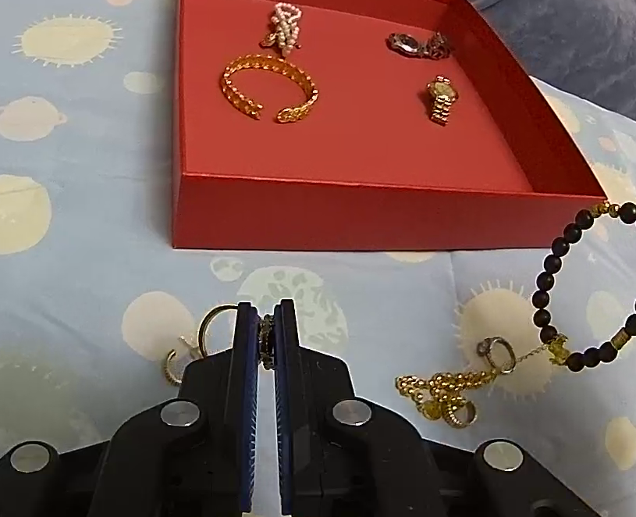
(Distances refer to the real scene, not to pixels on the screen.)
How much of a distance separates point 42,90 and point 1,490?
0.781ft

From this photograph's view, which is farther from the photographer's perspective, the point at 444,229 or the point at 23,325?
the point at 444,229

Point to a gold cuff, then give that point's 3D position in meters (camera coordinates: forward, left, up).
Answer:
[271,89], at (0.285, 0.028, 0.104)

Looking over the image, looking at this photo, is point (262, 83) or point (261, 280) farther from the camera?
point (262, 83)

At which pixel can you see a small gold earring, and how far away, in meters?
[212,323], 0.194 meters

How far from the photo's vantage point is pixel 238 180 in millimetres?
175

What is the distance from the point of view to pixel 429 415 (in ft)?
0.666

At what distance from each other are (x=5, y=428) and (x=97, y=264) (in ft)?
0.262

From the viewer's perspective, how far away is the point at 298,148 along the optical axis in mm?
264

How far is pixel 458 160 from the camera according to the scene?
0.997ft

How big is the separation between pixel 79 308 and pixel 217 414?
119mm

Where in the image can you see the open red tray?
[384, 214]

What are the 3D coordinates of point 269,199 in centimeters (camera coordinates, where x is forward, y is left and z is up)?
(18.8, 1.9, 2.3)

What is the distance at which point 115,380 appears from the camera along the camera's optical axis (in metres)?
0.167

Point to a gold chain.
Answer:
[446, 390]

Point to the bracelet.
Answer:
(548, 292)

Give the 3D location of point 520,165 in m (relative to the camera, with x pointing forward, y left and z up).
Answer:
(0.321, -0.146, 0.063)

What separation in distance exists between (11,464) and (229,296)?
0.467 feet

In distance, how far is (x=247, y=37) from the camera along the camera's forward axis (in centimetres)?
30.8

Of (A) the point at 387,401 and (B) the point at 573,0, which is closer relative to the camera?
(A) the point at 387,401

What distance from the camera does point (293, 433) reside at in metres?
0.081

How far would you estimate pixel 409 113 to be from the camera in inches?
12.43
